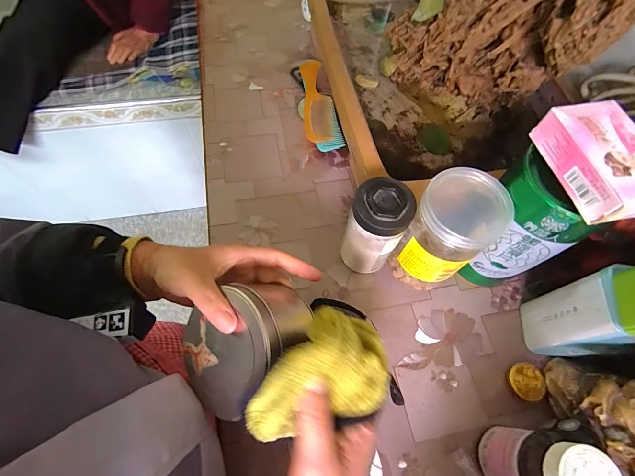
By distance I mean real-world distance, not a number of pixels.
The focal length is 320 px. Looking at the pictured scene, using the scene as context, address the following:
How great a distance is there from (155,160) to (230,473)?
1.142 metres

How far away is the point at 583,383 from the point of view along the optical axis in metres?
0.347

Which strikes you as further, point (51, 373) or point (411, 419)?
point (411, 419)

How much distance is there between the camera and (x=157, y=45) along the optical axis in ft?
3.325

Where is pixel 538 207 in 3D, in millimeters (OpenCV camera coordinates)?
(209, -29, 303)

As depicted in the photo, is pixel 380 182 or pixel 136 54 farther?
pixel 136 54

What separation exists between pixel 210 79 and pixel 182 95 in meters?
0.471

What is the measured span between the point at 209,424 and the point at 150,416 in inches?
2.72

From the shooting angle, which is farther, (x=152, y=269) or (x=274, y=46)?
(x=274, y=46)

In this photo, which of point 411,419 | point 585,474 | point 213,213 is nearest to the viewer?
point 585,474

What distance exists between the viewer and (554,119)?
0.933ft

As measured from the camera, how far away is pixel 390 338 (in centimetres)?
39.1

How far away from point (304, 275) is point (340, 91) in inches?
11.89

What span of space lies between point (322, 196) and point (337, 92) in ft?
0.507

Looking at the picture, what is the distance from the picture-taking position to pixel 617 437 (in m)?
0.314

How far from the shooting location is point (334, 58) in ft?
1.612

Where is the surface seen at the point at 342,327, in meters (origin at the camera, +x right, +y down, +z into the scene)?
(0.018, 0.066, 0.233)

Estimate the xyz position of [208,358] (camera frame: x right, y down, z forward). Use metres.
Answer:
(-0.093, 0.102, 0.267)

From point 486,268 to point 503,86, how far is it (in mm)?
238

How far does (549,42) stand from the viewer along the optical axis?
13.06 inches

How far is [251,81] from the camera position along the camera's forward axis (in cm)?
59.4

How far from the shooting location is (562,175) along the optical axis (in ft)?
0.921

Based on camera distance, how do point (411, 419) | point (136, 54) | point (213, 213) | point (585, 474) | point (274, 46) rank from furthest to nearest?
point (136, 54), point (274, 46), point (213, 213), point (411, 419), point (585, 474)
